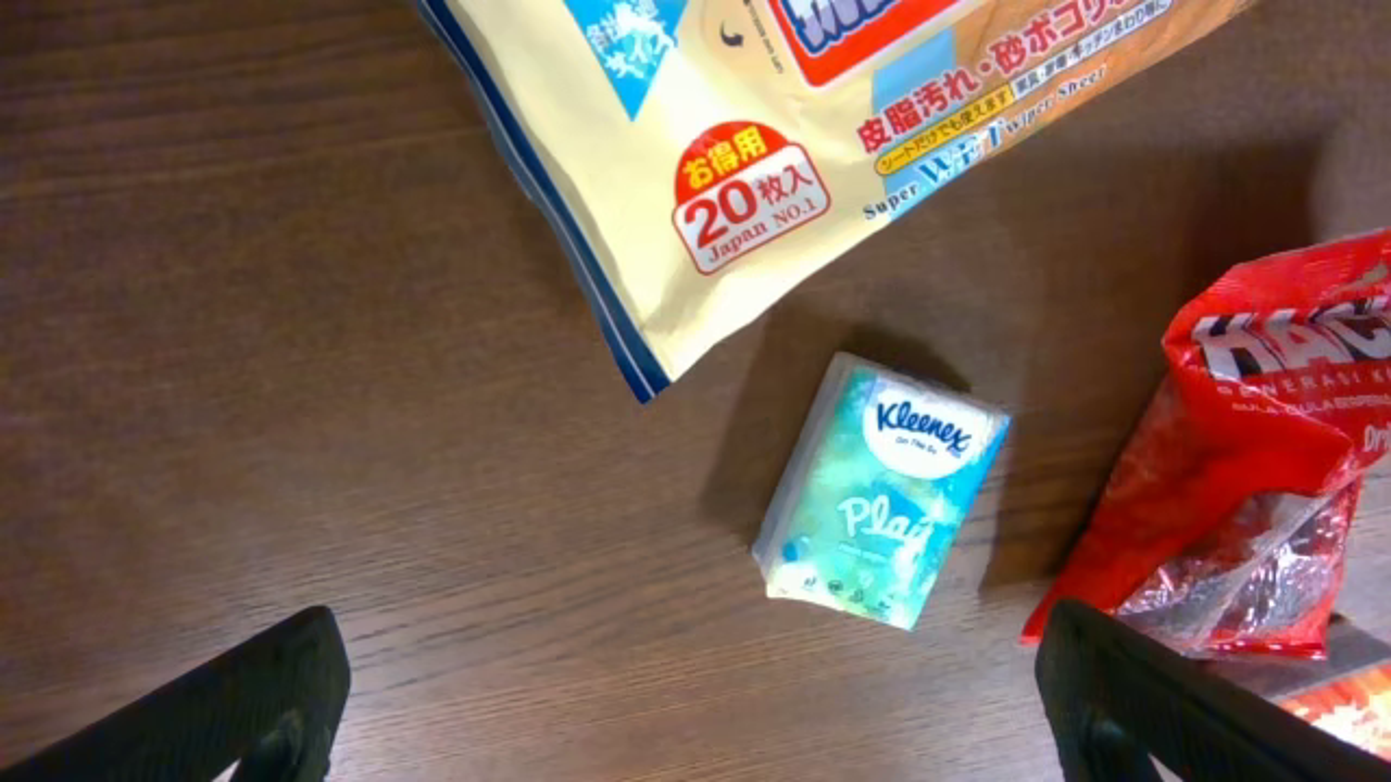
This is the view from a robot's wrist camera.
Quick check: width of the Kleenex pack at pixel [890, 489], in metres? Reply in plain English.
The estimated width of the Kleenex pack at pixel [890, 489] is 0.055 metres.

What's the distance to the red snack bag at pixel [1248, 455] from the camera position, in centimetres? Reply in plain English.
The range from the camera to the red snack bag at pixel [1248, 455] is 19.5 centimetres.

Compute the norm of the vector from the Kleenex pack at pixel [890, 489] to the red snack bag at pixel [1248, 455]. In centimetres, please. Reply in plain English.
Measured in 3D, the distance from the Kleenex pack at pixel [890, 489] to the red snack bag at pixel [1248, 455] is 9.9 centimetres.

